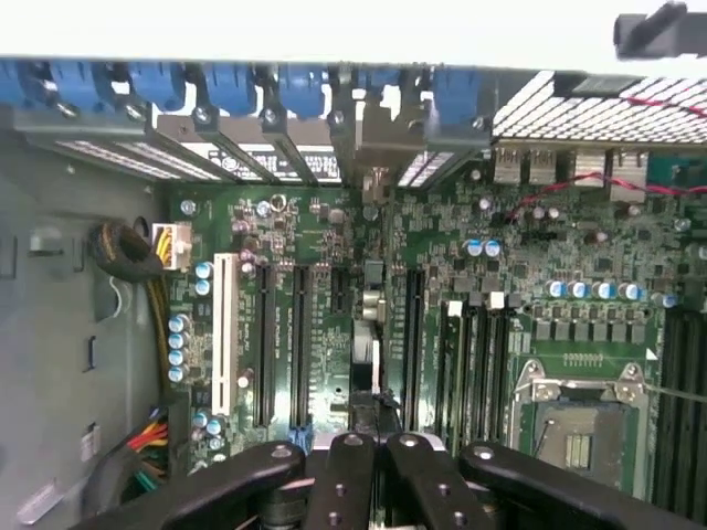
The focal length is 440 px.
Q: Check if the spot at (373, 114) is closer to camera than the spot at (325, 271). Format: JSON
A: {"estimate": true}
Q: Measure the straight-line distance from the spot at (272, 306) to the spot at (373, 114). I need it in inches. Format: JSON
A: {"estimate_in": 5.5}
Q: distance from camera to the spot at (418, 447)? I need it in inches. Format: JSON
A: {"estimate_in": 4.1}
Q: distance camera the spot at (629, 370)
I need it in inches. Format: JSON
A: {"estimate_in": 9.4}
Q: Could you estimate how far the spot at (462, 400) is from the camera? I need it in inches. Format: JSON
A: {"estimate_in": 9.5}
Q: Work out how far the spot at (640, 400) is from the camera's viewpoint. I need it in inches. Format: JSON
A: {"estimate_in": 9.4}
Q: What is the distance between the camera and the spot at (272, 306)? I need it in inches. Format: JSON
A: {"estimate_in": 9.4}
